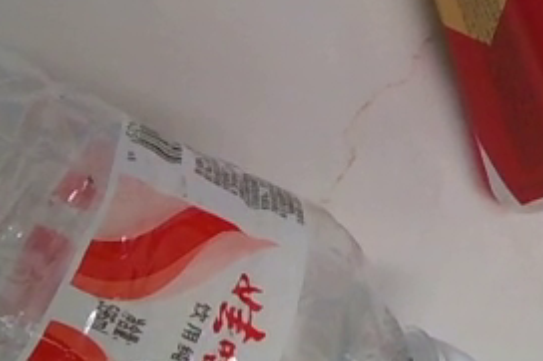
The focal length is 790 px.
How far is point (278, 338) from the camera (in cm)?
15.8
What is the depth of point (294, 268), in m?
0.166
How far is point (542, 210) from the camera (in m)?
0.280
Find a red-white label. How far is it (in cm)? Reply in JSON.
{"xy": [168, 320], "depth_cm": 14.9}
